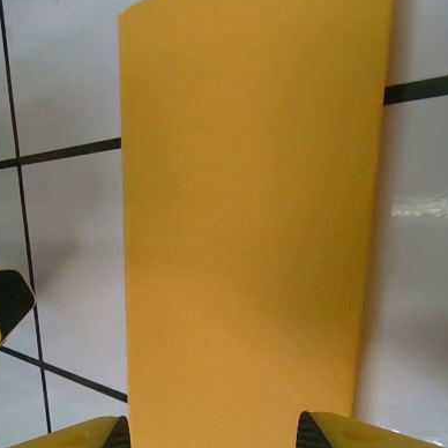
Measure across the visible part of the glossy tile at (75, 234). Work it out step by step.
Real size ≈ 9.5 cm
Edge pixels: (72, 159), (81, 374)
Apparent size = √((81 - 72)² + (374 - 159)²) = 215 px
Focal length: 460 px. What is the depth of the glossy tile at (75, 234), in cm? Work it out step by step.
Depth = focal length · real size / apparent size = 460 · 9.5 / 215 = 20.3 cm
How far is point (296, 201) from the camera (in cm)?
12.0
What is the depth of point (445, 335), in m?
0.102
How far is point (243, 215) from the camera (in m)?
0.132
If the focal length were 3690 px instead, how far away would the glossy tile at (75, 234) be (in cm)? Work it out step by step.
Depth = focal length · real size / apparent size = 3690 · 9.5 / 215 = 163.0 cm
